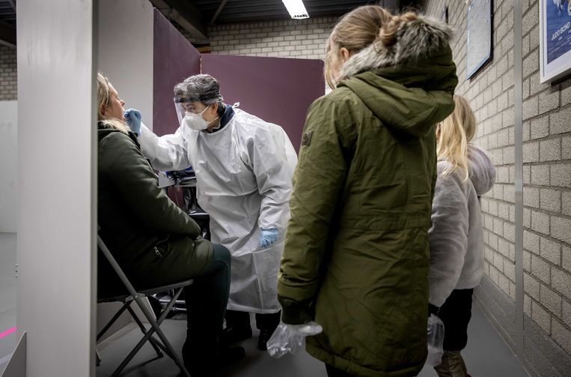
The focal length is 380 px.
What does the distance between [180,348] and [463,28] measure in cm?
302

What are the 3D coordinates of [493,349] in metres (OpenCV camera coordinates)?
(1.11, 0.86, 2.02)

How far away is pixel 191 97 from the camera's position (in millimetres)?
1998

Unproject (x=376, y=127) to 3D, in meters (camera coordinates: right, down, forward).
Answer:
(0.19, -0.13, 0.81)

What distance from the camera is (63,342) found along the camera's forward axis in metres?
1.06

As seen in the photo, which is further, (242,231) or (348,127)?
(242,231)

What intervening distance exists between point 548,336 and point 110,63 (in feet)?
8.41

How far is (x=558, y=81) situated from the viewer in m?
1.44

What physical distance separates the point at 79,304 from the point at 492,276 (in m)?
2.31

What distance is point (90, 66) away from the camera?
991 millimetres

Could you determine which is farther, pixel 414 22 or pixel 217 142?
pixel 217 142

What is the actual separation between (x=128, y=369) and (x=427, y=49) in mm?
1884

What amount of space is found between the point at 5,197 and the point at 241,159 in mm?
5701

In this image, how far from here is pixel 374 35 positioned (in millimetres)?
896

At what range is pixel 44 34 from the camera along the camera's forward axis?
41.7 inches

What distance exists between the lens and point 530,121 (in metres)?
1.70

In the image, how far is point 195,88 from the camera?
78.7 inches

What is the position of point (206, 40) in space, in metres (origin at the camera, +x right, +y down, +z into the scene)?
(-1.41, -2.64, 6.79)

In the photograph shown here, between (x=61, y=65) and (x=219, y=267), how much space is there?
0.98 meters

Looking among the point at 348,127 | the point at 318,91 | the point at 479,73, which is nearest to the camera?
the point at 348,127

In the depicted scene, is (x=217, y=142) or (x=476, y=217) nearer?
(x=476, y=217)

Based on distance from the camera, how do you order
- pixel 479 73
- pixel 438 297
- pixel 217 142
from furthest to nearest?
1. pixel 479 73
2. pixel 217 142
3. pixel 438 297

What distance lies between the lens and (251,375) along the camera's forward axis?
1.79 meters
